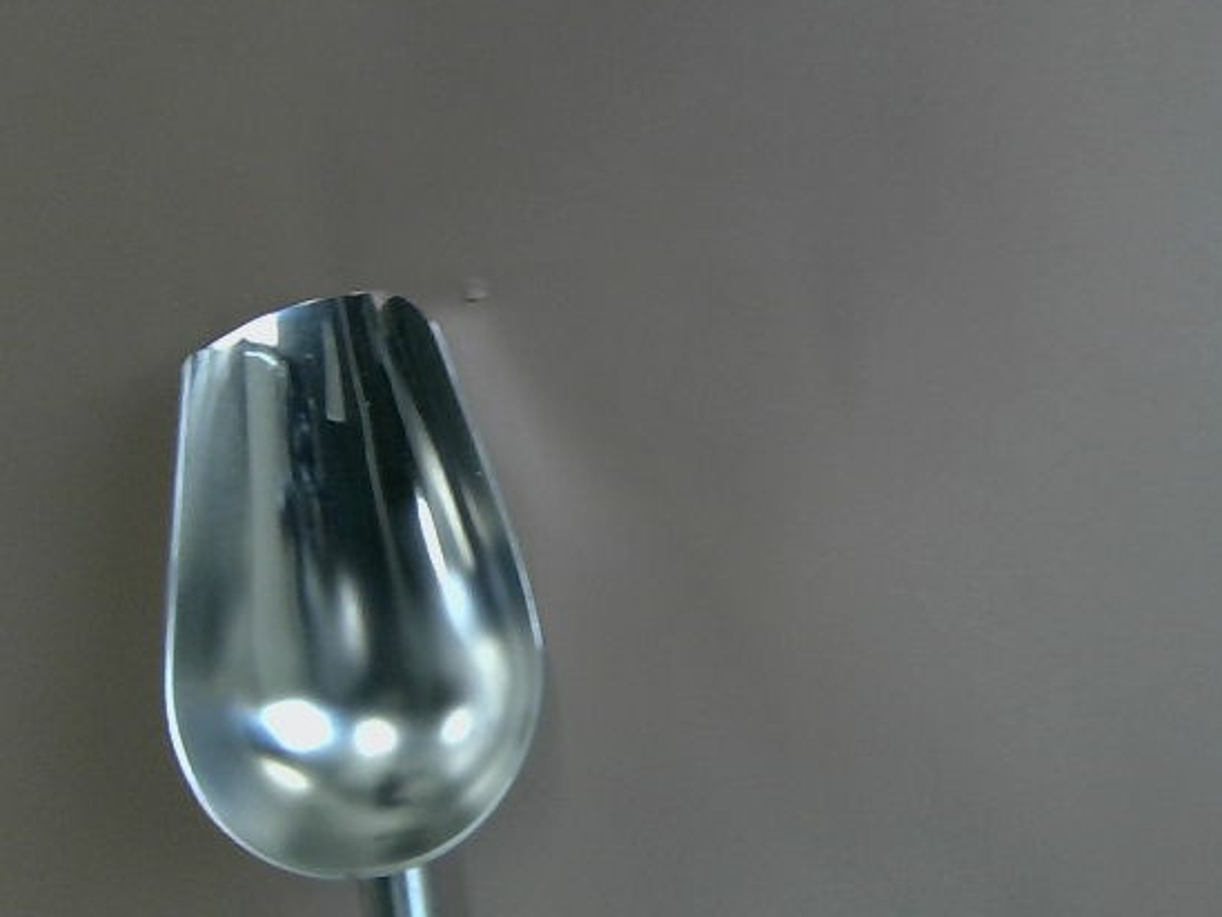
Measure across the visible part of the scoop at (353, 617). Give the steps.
Actual size: about 16.1 cm
Edges: (353, 294), (353, 875)
Size in pixels = 875 - 294 = 581 px
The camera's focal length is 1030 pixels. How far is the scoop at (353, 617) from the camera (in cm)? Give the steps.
Distance from the camera = focal length * actual size / size in pixels = 1030 * 16.1 / 581 = 28.5 cm
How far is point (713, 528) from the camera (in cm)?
29.3
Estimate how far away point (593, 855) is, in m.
0.302
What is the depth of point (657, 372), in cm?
29.0
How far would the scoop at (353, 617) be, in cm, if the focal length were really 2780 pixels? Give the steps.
Distance from the camera = focal length * actual size / size in pixels = 2780 * 16.1 / 581 = 77.0 cm
